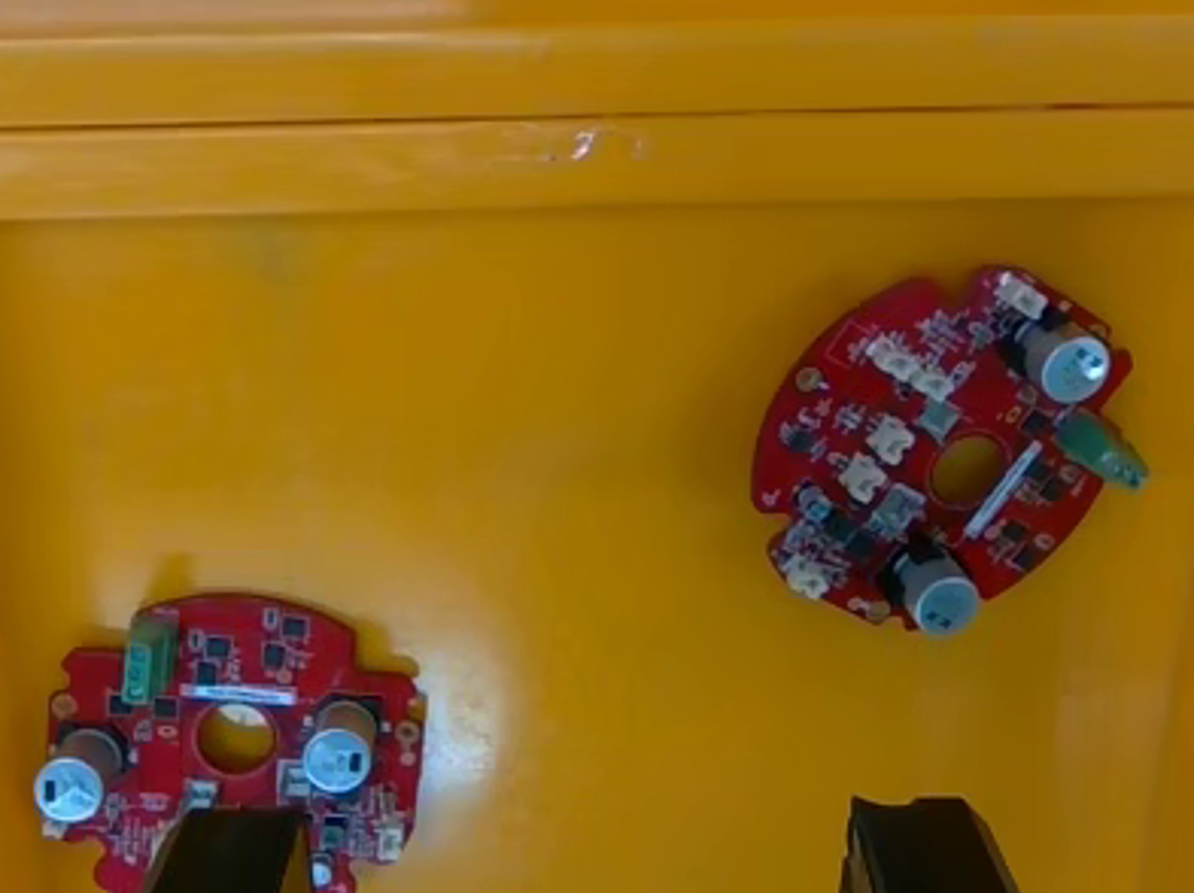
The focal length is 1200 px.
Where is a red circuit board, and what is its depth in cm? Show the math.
Pixel: (290, 666)
Edge pixels: (51, 741), (421, 758)
Size in pixels = √((421 - 51)² + (758 - 741)²) = 370 px
True size ≈ 9.1 cm
Depth = focal length · true size / size in pixels = 1200 · 9.1 / 370 = 29.5 cm
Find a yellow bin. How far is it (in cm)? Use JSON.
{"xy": [451, 156], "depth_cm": 19.7}
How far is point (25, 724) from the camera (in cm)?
29.7
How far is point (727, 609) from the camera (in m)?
0.296
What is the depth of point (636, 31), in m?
0.193
